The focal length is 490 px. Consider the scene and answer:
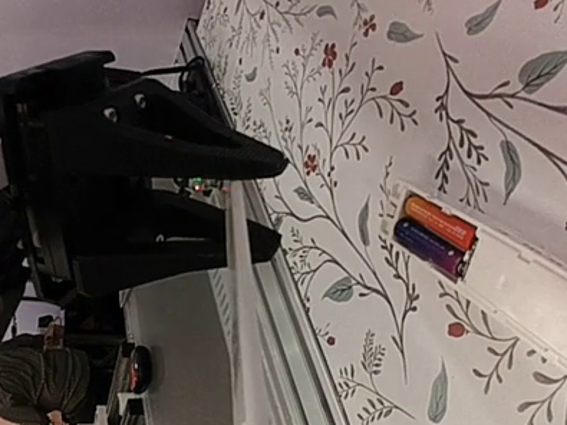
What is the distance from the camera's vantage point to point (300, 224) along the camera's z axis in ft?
1.135

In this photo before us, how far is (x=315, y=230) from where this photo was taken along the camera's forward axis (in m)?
0.328

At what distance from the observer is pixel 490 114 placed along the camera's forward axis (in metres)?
0.203

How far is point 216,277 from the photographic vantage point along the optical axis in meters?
0.480

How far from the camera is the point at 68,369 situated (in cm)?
253.9

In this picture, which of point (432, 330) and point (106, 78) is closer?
point (106, 78)

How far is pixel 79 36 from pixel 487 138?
632 mm

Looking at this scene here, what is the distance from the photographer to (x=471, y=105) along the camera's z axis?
8.41 inches

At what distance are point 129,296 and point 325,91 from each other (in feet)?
2.242

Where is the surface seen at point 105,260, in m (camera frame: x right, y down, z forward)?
(-0.068, 0.019, 0.180)

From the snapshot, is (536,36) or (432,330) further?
(432,330)

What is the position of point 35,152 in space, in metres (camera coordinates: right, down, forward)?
(-0.091, -0.022, 0.163)

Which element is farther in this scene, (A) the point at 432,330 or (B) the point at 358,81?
(B) the point at 358,81

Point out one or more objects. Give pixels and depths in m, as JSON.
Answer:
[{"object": "table", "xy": [495, 38], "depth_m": 0.200}, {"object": "batteries", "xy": [437, 236], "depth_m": 0.199}, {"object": "remote control", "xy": [560, 306], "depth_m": 0.141}]

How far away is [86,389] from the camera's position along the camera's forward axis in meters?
2.462

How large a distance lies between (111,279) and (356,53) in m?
0.206

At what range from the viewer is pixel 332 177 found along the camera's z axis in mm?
314

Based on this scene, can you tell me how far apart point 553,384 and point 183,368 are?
0.465 m
